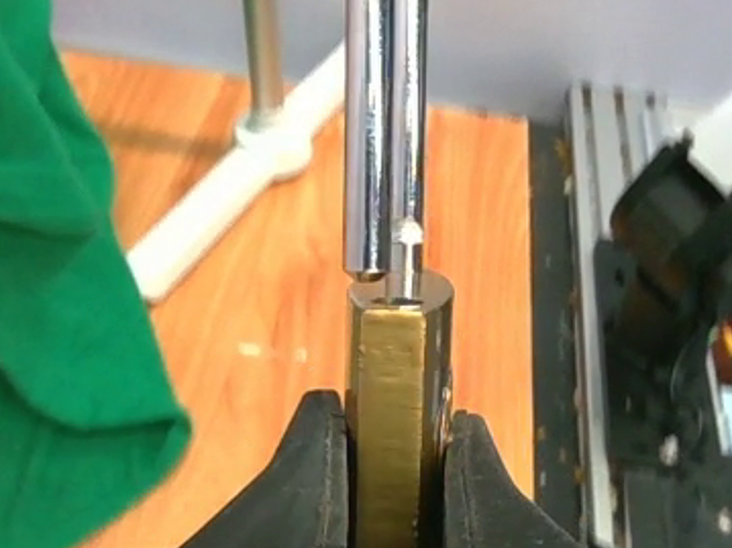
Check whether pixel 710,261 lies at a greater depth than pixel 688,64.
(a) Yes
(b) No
b

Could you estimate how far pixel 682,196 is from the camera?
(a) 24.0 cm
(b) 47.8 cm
b

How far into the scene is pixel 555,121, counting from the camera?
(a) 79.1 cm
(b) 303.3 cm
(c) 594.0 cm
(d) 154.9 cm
a

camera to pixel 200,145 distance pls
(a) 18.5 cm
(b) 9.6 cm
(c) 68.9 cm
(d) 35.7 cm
c

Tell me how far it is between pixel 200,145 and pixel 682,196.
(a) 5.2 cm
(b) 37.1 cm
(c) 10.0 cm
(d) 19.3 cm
b

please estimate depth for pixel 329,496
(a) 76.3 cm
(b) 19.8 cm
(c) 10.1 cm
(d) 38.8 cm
c

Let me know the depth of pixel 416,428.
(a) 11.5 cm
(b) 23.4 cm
a

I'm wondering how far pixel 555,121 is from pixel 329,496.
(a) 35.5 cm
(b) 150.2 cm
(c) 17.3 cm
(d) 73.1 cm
d

